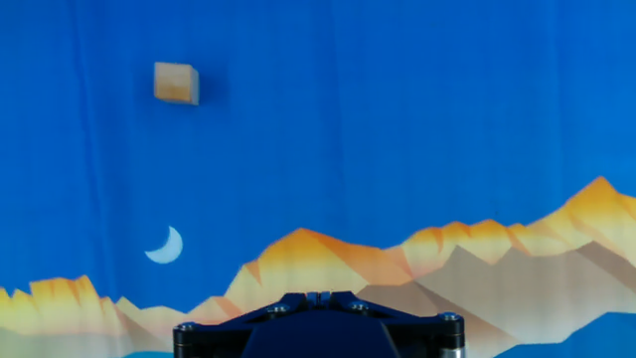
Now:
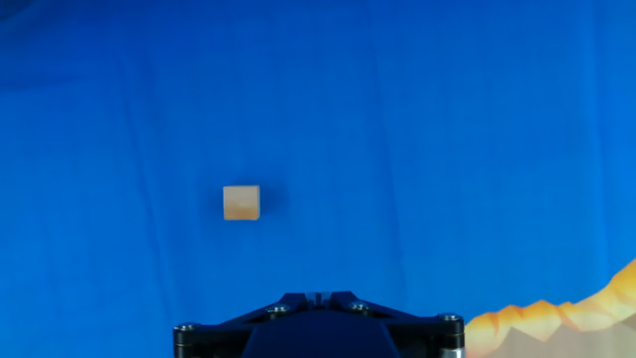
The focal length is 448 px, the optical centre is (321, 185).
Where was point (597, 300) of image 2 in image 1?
[551, 224]
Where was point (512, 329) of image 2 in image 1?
[457, 248]
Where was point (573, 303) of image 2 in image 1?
[525, 225]
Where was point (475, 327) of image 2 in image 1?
[417, 242]
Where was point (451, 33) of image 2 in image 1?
out of view
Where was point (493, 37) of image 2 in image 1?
out of view
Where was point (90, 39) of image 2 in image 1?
out of view
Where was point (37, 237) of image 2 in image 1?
out of view
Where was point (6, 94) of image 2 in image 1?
out of view
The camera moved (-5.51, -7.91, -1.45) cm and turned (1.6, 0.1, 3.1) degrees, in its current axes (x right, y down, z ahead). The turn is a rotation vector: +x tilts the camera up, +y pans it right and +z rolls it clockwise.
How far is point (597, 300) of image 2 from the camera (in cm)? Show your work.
Match in image 1: (551, 224)
Lens distortion: small
Without the rotation = (551, 224) rotated by (-1.6, -0.1, -3.1) degrees = (553, 224)
Parallax in y = 224 − 300 = -76 px
Pixels from centre = 224 − 185 = 39 px
Depth = (focal length × move down − pixels from centre × move ahead) ÷ parallax = (448 × (-7.91) − 39 × (-1.45)) ÷ (-76) = (-3543.68 − (-56.55)) ÷ (-76) = -3487.13 ÷ (-76) = 45.9 cm
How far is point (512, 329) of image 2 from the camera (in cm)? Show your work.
Match in image 1: (457, 248)
Lens distortion: small
Without the rotation = (457, 248) rotated by (-1.6, -0.1, -3.1) degrees = (460, 253)
Parallax in y = 253 − 329 = -76 px
Pixels from centre = 253 − 185 = 68 px
Depth = (focal length × move down − pixels from centre × move ahead) ÷ parallax = (448 × (-7.91) − 68 × (-1.45)) ÷ (-76) = (-3543.68 − (-98.6)) ÷ (-76) = -3445.08 ÷ (-76) = 45.3 cm
